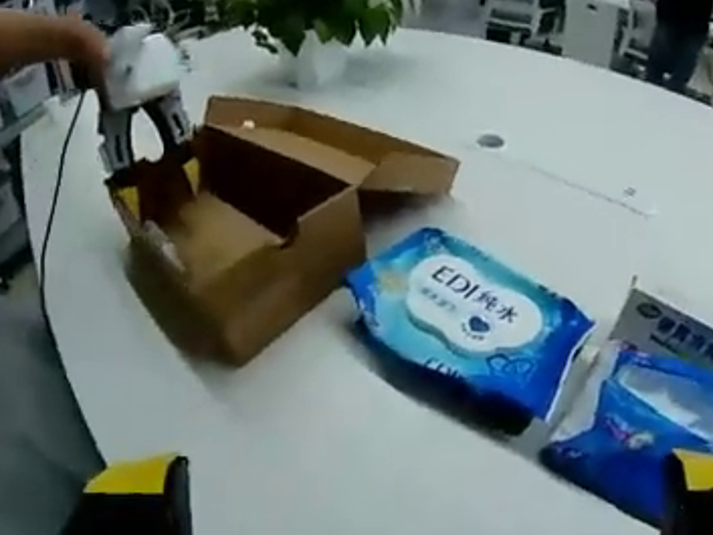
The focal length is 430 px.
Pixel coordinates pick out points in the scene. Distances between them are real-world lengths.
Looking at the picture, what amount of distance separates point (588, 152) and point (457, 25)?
459.6cm

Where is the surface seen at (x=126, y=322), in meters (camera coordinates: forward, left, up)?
(0.396, 0.243, -0.054)

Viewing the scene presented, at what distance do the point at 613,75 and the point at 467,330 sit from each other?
2.924 ft

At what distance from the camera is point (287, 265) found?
1.087 ft

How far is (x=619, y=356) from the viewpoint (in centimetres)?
23.6

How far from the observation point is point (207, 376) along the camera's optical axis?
1.100 ft

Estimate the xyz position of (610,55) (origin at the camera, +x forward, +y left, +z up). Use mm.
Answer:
(2358, -1745, 1549)

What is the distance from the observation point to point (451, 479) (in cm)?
24.7

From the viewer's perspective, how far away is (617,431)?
204 mm

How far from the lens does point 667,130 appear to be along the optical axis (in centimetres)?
58.3

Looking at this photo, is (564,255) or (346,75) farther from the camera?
(346,75)

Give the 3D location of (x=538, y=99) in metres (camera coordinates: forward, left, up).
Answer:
(0.685, -0.323, 0.312)

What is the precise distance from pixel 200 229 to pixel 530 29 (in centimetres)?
326.8

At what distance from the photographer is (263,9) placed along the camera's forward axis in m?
0.697

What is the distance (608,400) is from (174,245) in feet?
1.514

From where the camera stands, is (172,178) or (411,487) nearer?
(411,487)

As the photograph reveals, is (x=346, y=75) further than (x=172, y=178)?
Yes

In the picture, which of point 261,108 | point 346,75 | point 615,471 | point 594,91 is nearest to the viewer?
point 615,471

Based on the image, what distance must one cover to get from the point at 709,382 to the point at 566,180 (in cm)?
34.6

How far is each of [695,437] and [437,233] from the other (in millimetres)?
265

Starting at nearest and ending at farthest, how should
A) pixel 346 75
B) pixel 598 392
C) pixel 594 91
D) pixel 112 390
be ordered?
1. pixel 598 392
2. pixel 112 390
3. pixel 594 91
4. pixel 346 75

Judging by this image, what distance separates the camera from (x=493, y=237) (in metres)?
0.417

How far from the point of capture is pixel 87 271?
472 millimetres
